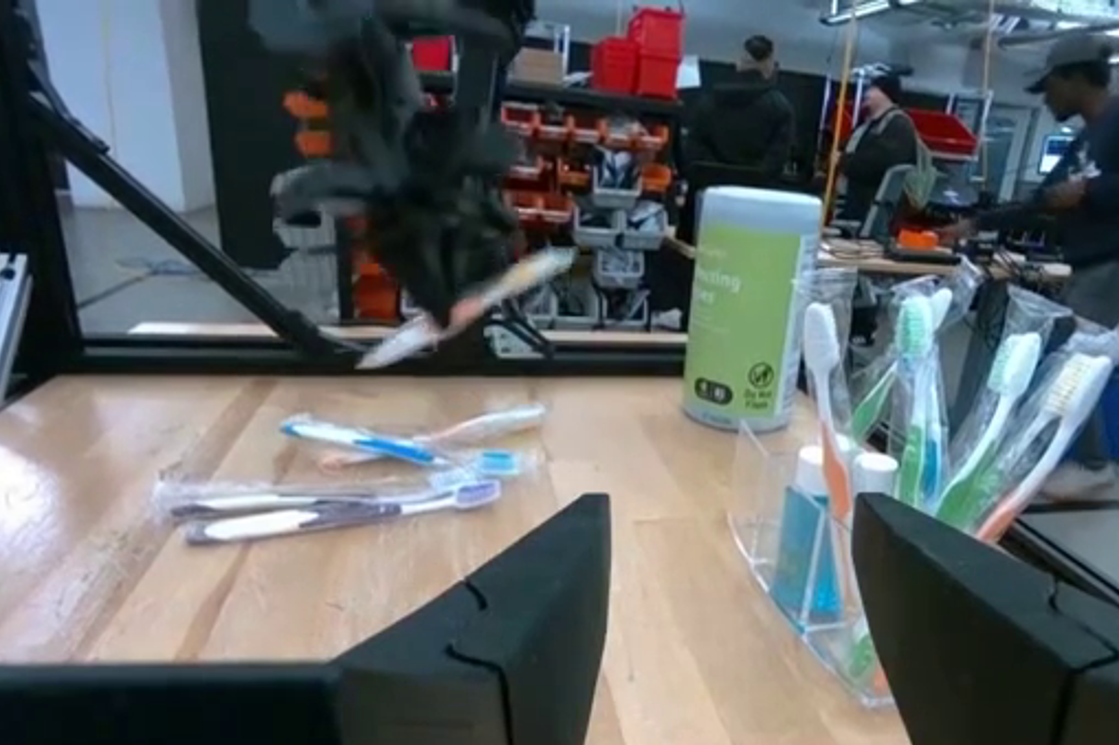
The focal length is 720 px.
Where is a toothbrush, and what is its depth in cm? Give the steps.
Pixel: (1082, 381)
Opposite edges: (1004, 533), (1092, 356)
Size in pixels = sqrt((1092 - 1004)^2 + (533 - 356)^2) = 198 px
Actual size: about 7.3 cm
Depth = focal length * actual size / size in pixels = 720 * 7.3 / 198 = 26.5 cm
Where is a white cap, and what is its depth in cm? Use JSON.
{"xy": [876, 469], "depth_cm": 30.9}
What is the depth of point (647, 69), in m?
2.178
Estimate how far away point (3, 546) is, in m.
0.395
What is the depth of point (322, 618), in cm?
36.2
